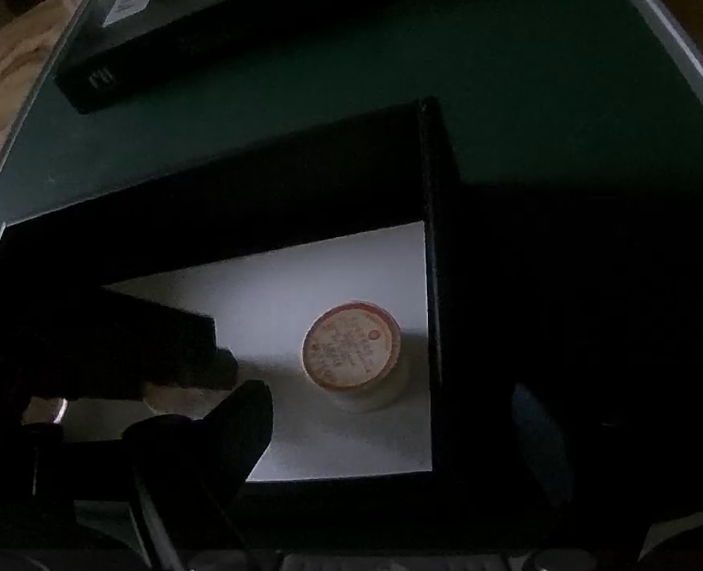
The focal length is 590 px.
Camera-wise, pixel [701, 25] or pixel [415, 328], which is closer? pixel [415, 328]
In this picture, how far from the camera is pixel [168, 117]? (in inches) 16.2
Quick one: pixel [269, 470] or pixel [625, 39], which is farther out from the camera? pixel [625, 39]
